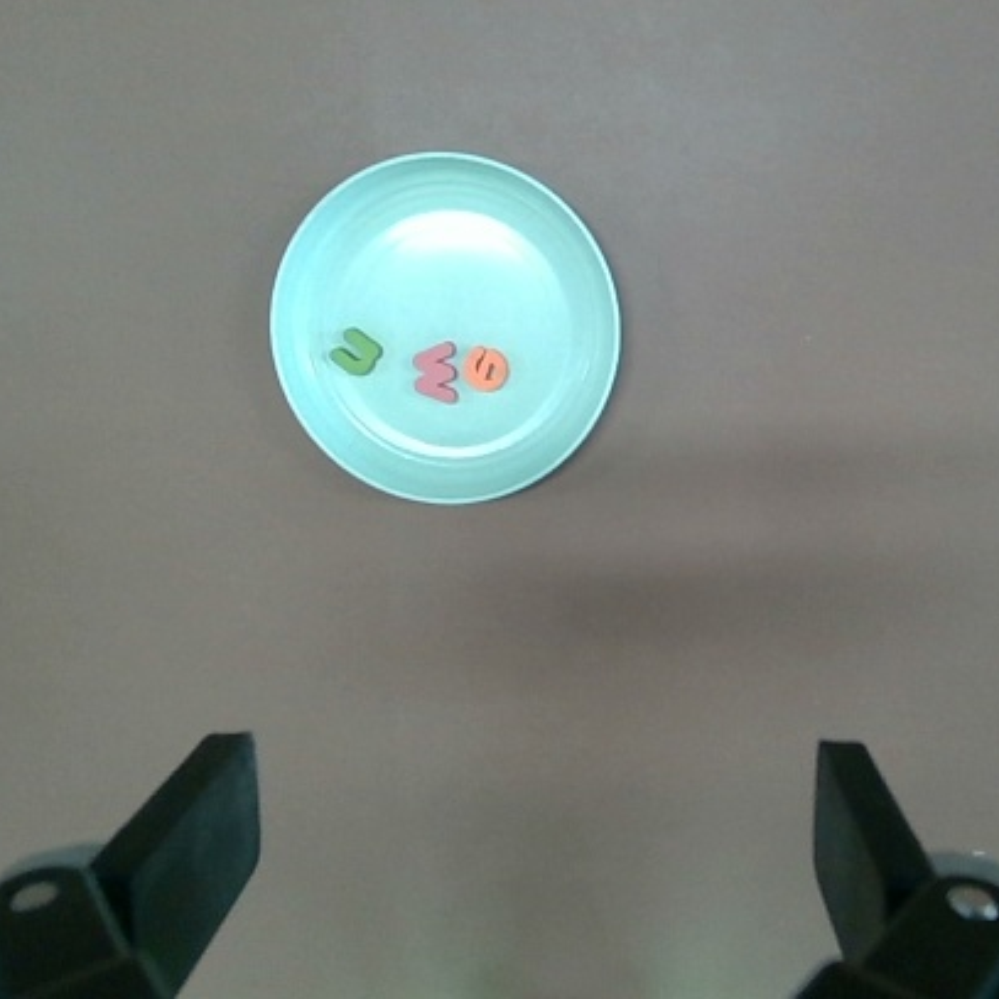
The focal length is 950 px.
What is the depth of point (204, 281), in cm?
56.2
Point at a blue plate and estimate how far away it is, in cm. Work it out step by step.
Position in the image: (445, 335)
Opposite edges: (271, 327), (619, 327)
Size in the image = 619 - 271 = 348 px
Real size ~ 19.8 cm
Depth = focal length * real size / size in the image = 950 * 19.8 / 348 = 54.1 cm
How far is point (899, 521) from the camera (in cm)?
56.9
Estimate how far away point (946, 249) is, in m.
0.543
